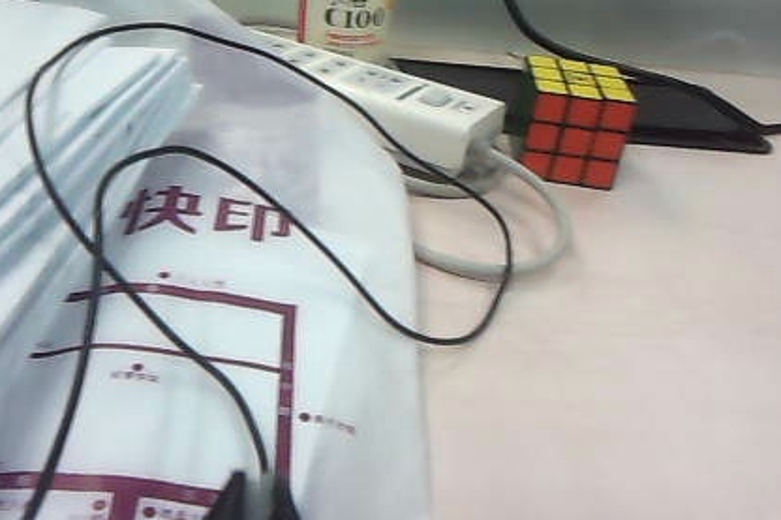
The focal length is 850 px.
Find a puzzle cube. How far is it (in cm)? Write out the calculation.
Pixel: (577, 106)
Opposite edges: (565, 183), (584, 62)
Apparent span = √((584 - 565)² + (183 - 62)²) = 122 px
True span ≈ 7.5 cm
Distance = focal length × true span / apparent span = 850 × 7.5 / 122 = 52.3 cm
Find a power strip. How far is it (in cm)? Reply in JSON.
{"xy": [430, 117], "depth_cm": 46.1}
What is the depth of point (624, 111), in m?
0.479
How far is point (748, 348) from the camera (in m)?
0.386
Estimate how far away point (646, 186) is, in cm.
51.2
